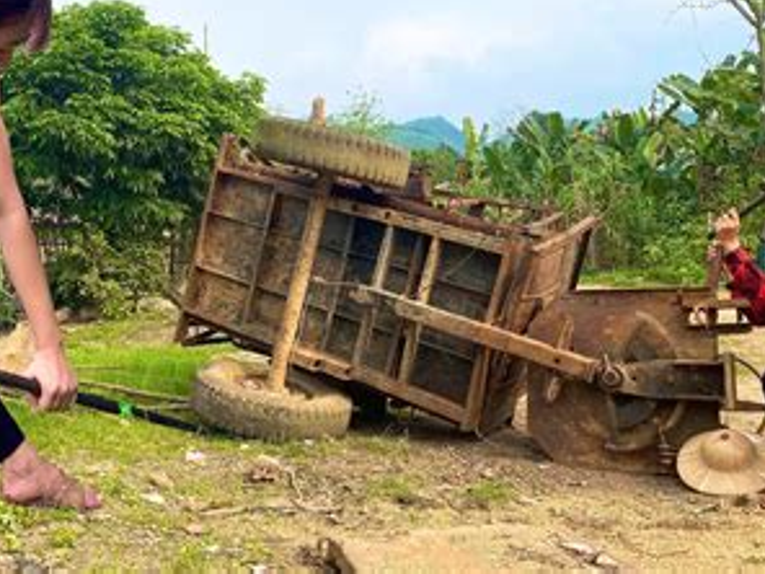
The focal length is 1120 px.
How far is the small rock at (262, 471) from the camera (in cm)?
523.2
